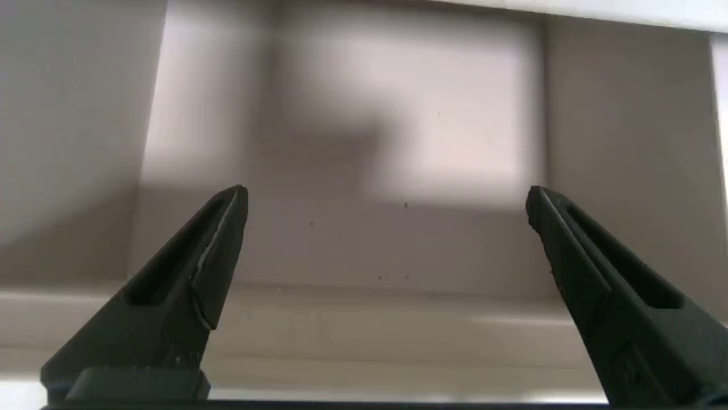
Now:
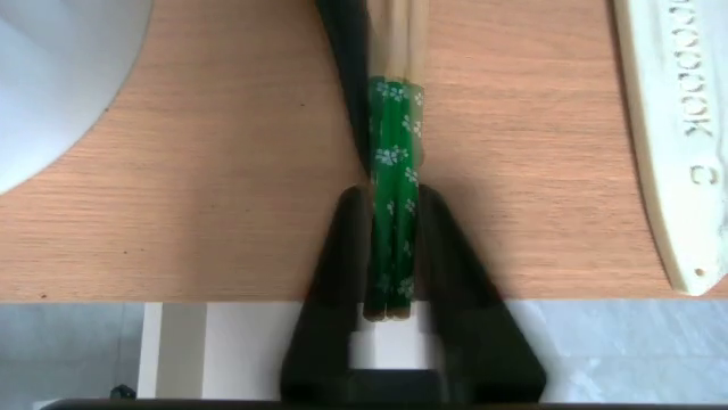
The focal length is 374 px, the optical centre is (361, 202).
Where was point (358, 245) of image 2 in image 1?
on the gripper
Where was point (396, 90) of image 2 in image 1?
out of view
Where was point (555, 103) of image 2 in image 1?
out of view
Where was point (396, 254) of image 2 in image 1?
moved
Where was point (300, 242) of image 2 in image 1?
out of view
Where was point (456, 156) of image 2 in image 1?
out of view
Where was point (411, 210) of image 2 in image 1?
moved
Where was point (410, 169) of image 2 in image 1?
moved
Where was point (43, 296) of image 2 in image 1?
out of view
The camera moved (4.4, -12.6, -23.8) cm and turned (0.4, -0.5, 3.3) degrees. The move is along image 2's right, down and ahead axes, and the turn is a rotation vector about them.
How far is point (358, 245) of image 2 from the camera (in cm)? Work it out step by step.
Match in image 1: it moves with the camera, so can't triangulate
Depth: about 10.1 cm
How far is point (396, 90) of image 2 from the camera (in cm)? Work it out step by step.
Match in image 1: out of view, so can't triangulate
Depth: about 12.5 cm
